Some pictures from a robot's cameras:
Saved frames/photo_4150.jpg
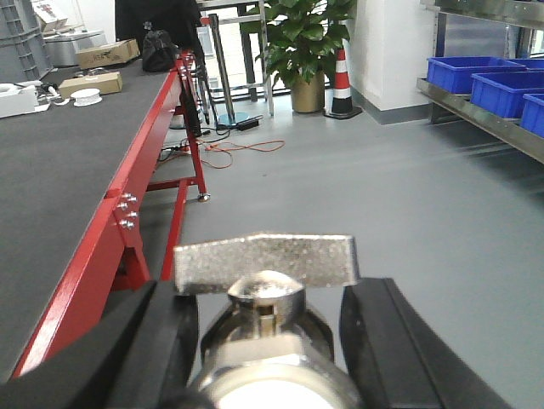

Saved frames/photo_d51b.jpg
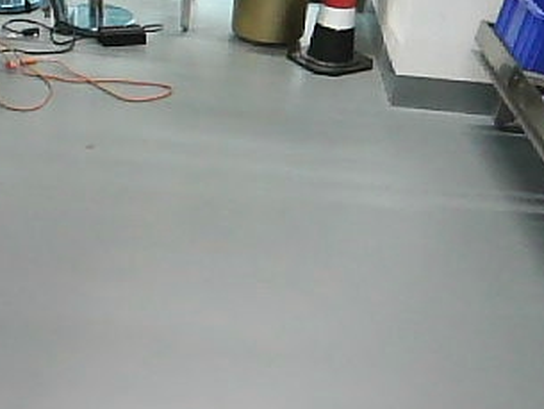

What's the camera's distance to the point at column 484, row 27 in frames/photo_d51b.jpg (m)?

2.76

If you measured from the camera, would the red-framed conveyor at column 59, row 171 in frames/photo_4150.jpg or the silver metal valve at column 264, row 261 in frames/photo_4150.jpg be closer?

silver metal valve

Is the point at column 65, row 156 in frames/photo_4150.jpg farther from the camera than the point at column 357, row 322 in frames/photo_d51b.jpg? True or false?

false

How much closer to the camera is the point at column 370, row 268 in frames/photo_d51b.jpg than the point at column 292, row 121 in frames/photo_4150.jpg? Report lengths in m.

1.17

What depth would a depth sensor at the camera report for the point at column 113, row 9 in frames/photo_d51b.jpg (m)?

3.47

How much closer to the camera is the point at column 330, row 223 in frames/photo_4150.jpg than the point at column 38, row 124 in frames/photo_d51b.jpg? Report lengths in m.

0.58

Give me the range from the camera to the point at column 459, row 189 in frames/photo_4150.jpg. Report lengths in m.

2.20

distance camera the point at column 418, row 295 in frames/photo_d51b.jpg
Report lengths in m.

2.07

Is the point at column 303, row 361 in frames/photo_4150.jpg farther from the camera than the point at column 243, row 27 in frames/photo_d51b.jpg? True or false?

false

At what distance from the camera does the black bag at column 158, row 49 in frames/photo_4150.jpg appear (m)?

1.97

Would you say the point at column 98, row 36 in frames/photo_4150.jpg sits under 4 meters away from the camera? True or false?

true

